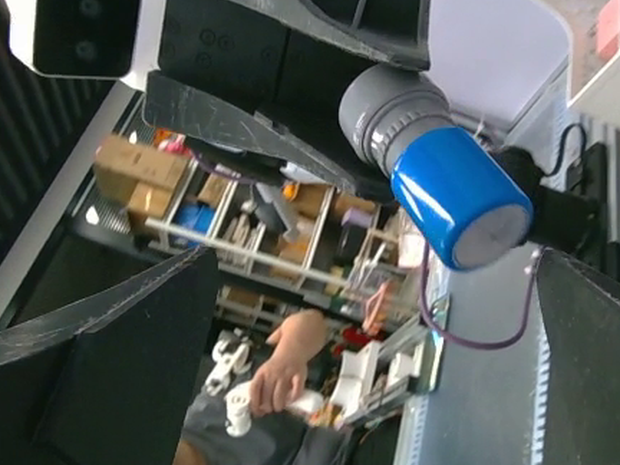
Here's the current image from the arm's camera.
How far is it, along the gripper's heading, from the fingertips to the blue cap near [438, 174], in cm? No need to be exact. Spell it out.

One centimetre.

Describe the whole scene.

A tilted view of a cluttered workshop or lab shows black gripper parts close to the camera and a grey and bright blue cylindrical piece near a grey work surface. In the background are shelves filled with boxes and assorted items. A person's hand is holding a white object near the bottom.

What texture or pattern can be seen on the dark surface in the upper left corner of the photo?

It has a series of parallel ridges or stripes.

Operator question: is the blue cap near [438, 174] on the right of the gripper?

Yep.

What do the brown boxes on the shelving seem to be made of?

They seem to be made of cardboard.

